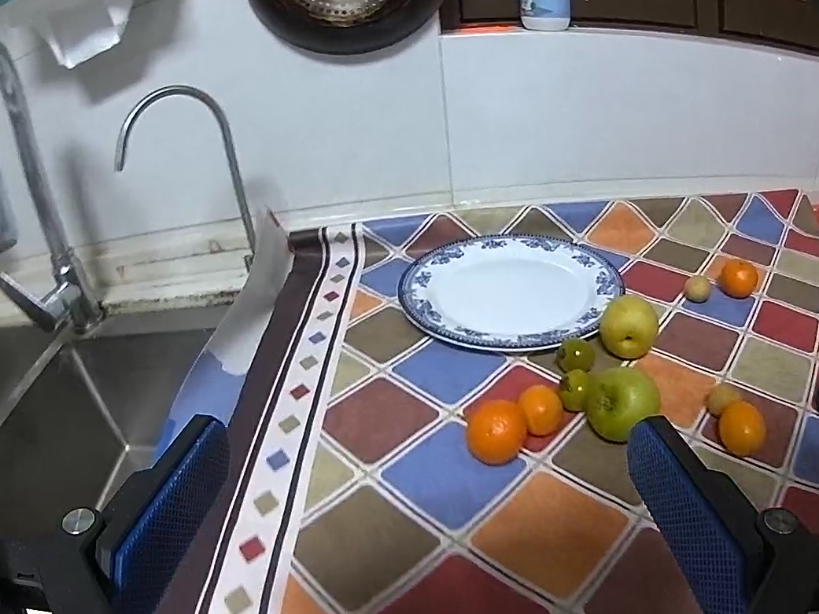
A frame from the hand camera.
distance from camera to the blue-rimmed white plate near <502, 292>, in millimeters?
473 mm
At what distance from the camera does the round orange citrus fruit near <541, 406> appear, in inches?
11.8 in
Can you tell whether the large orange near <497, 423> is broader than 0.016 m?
Yes
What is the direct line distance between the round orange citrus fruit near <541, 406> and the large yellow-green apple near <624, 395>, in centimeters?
5.5 cm
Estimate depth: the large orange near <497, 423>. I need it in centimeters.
28.1 cm
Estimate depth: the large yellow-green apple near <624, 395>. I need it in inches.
10.9 in
